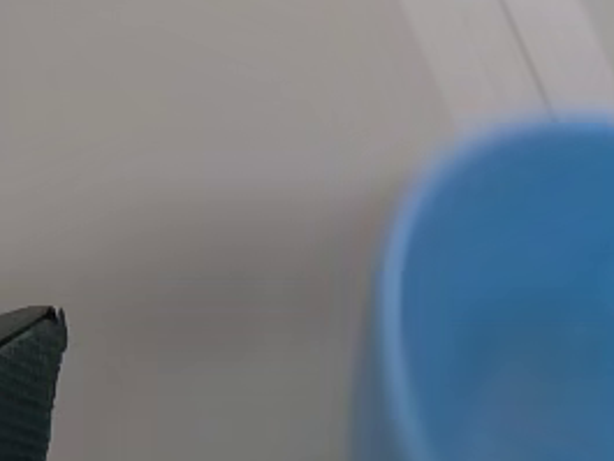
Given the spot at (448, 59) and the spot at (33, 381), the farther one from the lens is the spot at (448, 59).
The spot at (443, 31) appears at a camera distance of 23.9 centimetres.
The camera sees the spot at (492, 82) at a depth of 24.0 centimetres.
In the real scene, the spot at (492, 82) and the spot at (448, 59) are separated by 1.4 centimetres, point to point.
